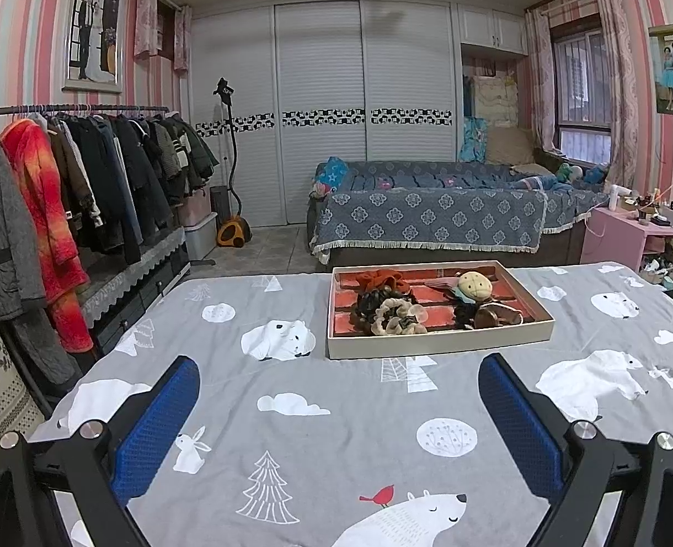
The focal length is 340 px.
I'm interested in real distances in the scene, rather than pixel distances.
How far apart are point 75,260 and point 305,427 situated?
1.245m

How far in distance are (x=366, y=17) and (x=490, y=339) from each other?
3.768 m

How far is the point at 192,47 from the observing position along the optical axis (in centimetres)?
295.6

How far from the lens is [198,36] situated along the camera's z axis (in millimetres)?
2902

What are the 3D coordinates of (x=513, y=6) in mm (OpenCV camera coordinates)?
(2096, -3109, 2669)

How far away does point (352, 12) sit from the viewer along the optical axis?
2.886 metres

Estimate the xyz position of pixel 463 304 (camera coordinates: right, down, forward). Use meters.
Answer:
(0.198, 0.050, 0.509)

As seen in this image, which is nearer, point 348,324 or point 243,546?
point 243,546

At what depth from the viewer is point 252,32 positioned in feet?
9.666

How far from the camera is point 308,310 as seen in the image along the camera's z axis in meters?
0.568

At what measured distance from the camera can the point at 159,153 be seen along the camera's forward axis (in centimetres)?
177.9

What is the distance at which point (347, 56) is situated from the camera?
3102 mm

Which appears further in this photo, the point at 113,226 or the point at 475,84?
the point at 475,84

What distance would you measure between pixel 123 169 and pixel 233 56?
2.376 metres

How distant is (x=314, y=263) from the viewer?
2808 millimetres

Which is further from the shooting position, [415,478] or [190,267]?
[190,267]

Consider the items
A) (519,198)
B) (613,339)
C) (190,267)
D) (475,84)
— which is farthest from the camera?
(475,84)

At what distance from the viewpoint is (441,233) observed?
5.770 feet

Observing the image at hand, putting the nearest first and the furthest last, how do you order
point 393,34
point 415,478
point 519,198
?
point 415,478 < point 519,198 < point 393,34

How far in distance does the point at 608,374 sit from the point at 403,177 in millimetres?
3043

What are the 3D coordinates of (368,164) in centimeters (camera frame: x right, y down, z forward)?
(32.9, -110.4, 334.6)

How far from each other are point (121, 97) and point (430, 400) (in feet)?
9.507

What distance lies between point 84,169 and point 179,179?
101.0 cm
